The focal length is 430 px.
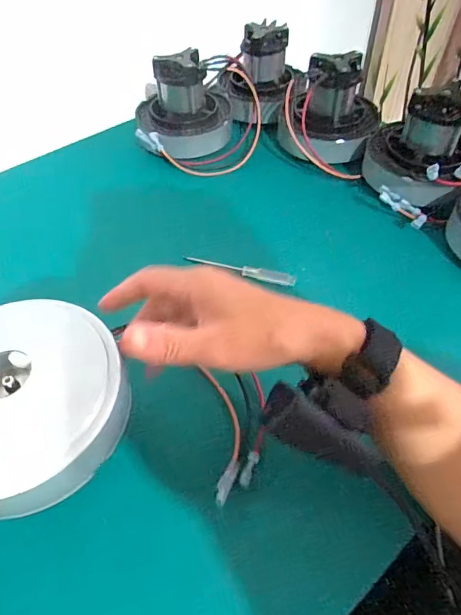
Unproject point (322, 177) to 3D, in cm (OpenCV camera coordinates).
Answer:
(11.6, -16.6, 54.0)

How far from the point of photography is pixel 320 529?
0.29 meters

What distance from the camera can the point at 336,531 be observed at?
0.28 meters

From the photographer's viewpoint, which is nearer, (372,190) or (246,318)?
(246,318)

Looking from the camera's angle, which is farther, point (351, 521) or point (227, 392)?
point (227, 392)

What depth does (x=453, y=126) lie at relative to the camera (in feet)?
1.47

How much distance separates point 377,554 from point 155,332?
0.20 m

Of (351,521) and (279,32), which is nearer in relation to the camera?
(351,521)

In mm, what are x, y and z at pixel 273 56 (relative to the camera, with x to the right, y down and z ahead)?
(58, -343, 573)

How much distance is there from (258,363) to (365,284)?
12.85 inches

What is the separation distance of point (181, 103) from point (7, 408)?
445 millimetres

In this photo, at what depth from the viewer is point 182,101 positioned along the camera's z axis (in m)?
0.54

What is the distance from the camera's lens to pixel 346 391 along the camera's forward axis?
0.837ft

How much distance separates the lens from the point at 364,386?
0.25 meters

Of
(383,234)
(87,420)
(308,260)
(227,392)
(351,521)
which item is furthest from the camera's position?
(308,260)

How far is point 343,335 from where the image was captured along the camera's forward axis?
10.03 inches

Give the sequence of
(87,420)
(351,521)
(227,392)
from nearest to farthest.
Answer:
(87,420) → (351,521) → (227,392)

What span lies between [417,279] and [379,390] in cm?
26.7

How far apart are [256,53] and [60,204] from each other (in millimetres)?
344

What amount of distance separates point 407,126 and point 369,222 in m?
0.11

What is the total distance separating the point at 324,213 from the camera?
0.54m

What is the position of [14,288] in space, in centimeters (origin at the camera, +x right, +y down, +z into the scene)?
(-27.7, -2.5, 53.5)

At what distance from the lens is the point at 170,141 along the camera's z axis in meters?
0.53
